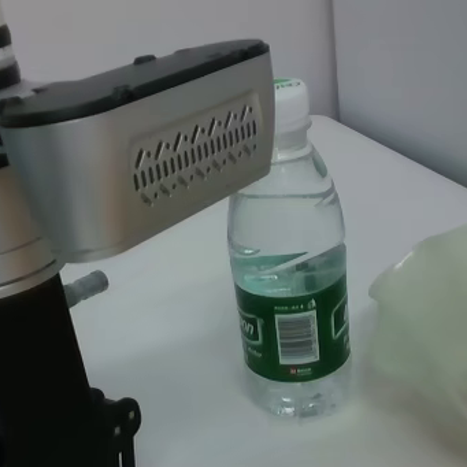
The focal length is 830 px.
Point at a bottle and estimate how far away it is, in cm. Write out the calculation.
Location: (288, 252)
Edges: (276, 80), (297, 416)
Size in the image = √((297 - 276)² + (416 - 80)²) = 337 px
Physical size ≈ 17.9 cm
Distance = focal length · physical size / size in the image = 830 · 17.9 / 337 = 44.1 cm
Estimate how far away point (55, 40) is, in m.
0.77
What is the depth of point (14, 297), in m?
0.28
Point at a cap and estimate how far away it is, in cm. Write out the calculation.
Location: (291, 92)
Edges: (291, 78), (293, 130)
Size in the image = √((293 - 291)² + (130 - 78)²) = 52 px
Physical size ≈ 2.5 cm
Distance = focal length · physical size / size in the image = 830 · 2.5 / 52 = 39.9 cm
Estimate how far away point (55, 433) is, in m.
0.31
